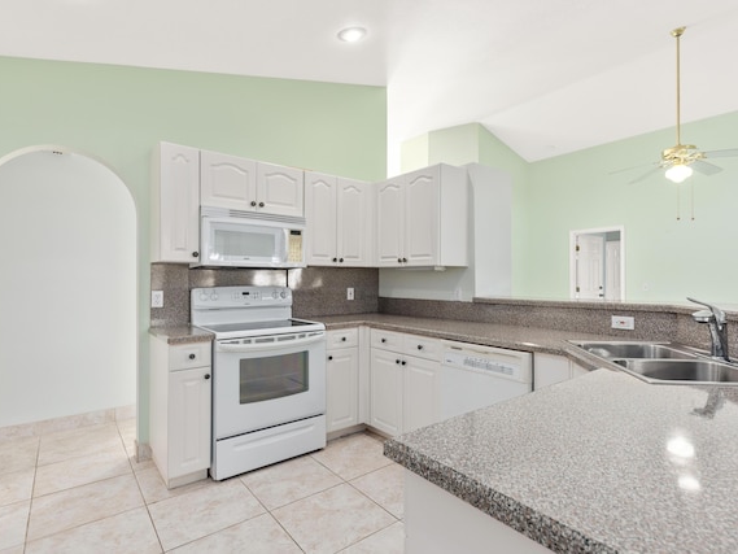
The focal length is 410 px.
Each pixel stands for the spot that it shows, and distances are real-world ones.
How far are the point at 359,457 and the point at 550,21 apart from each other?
3.34m

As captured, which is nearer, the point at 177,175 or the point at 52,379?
the point at 177,175

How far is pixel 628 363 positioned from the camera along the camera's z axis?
168cm

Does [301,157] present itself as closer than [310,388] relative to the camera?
No

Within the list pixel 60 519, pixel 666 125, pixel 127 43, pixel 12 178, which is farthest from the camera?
pixel 666 125

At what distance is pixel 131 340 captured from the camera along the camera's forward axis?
3.60 metres

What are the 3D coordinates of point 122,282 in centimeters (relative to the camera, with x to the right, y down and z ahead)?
(-207, 4, 355)

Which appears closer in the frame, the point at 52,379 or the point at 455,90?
the point at 52,379

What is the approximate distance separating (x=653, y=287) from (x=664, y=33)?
3.51m

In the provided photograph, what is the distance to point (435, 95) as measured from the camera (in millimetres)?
4323

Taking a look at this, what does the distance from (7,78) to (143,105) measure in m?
0.69

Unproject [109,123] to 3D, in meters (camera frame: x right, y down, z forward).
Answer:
(-1.69, -1.00, 2.75)

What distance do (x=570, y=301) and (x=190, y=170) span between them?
262 centimetres

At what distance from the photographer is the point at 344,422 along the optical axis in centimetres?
307

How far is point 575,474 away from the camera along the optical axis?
68 cm

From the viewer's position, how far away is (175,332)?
257 cm

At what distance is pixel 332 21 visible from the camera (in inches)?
103

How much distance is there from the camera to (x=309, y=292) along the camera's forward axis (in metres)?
3.56

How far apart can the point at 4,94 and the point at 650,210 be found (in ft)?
23.0

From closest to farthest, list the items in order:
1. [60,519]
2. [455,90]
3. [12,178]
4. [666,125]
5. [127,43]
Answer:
[60,519], [127,43], [12,178], [455,90], [666,125]

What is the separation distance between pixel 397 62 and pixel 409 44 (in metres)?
0.31

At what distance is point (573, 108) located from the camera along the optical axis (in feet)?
18.0

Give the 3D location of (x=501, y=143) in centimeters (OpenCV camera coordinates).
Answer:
(222, -224, 679)
